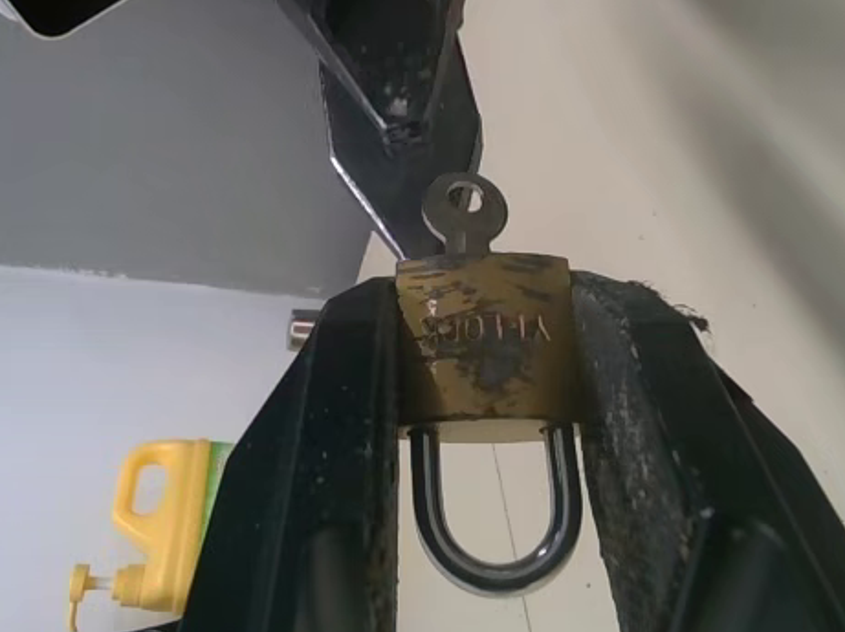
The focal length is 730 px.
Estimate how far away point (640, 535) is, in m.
0.07
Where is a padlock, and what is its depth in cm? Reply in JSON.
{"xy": [488, 369], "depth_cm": 8.7}
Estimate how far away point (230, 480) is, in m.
0.07
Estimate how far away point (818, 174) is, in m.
0.19
